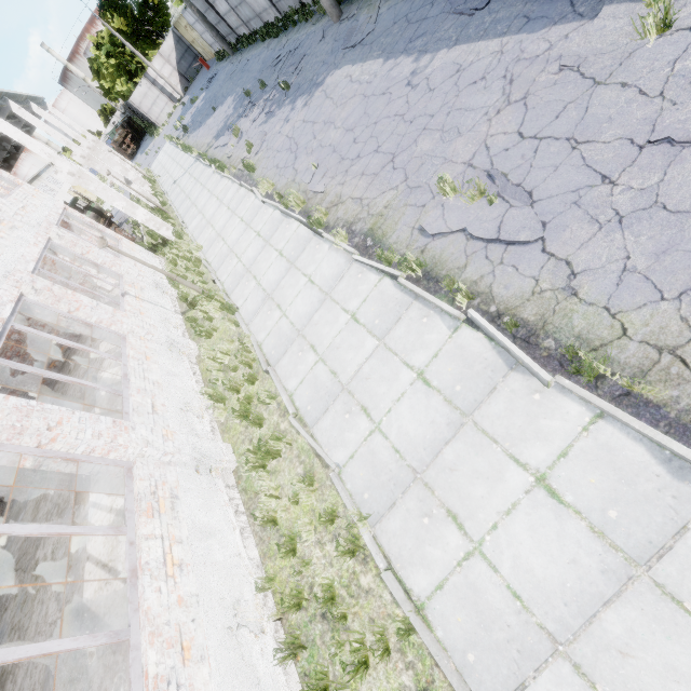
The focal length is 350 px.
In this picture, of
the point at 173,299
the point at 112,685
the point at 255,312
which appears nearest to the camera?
the point at 112,685

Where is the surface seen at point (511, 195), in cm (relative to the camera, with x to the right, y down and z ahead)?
(254, -229, 529)

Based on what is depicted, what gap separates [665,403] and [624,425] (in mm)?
396

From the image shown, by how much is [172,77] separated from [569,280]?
1947 inches

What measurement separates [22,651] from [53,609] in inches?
221

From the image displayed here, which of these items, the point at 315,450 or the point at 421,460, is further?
the point at 315,450

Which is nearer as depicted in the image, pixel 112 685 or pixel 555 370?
pixel 555 370

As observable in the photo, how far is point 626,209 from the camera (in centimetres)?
415

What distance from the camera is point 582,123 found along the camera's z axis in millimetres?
4992

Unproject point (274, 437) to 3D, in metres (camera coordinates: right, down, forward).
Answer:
(-1.32, 1.72, 6.43)

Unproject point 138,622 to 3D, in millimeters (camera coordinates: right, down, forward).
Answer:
(-2384, 3194, 3984)

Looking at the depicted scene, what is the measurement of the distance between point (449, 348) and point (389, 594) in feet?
10.6

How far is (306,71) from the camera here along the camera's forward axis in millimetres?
14086

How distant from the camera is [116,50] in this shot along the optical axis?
35781mm

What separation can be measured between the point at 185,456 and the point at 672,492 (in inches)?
263

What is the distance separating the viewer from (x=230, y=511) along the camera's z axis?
6.15 m

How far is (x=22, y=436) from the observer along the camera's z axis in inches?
187

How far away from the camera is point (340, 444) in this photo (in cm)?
556

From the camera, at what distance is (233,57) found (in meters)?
26.8

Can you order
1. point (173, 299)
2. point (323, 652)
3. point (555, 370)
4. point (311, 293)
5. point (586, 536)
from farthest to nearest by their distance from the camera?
point (173, 299), point (311, 293), point (323, 652), point (555, 370), point (586, 536)

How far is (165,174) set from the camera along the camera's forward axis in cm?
2617

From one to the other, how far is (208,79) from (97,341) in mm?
29144

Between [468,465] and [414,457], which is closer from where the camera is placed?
[468,465]
